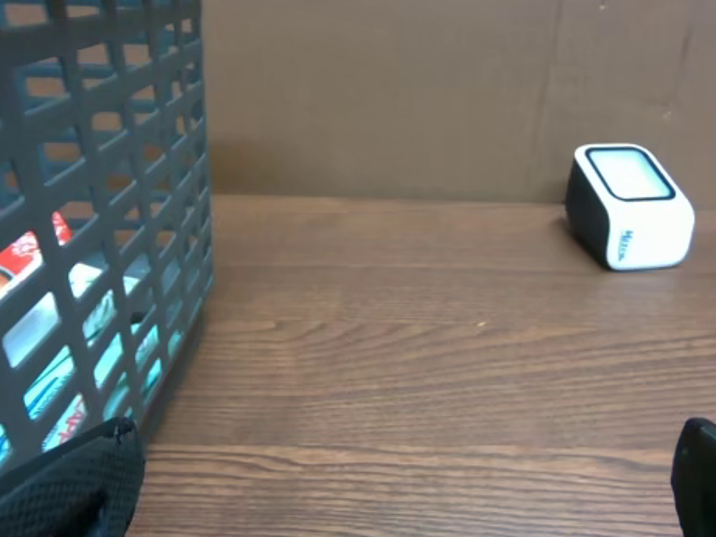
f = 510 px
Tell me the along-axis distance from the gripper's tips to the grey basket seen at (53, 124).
0.093m or so.

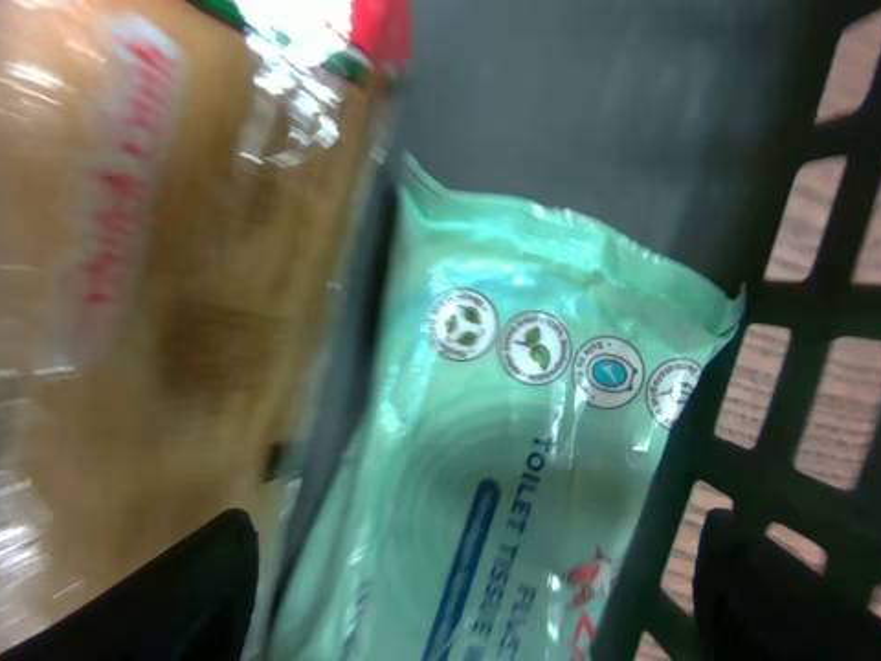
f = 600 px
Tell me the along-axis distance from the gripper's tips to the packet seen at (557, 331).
0.032m or so.

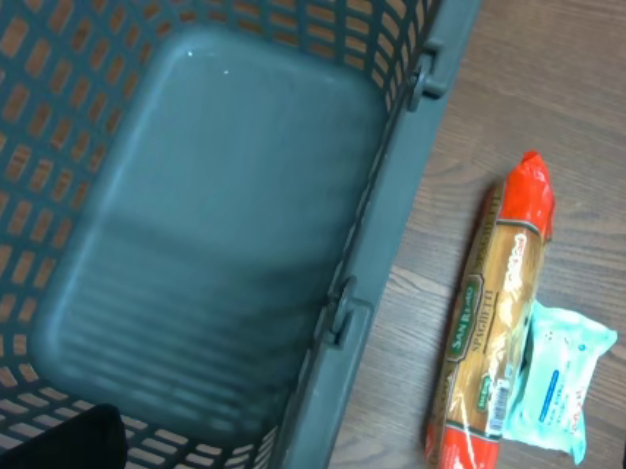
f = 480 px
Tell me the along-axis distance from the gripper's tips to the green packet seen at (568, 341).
0.280m or so.

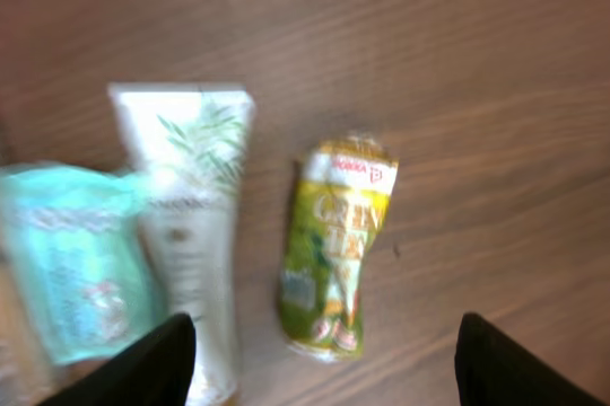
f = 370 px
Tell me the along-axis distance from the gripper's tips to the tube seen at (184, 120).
0.142m or so.

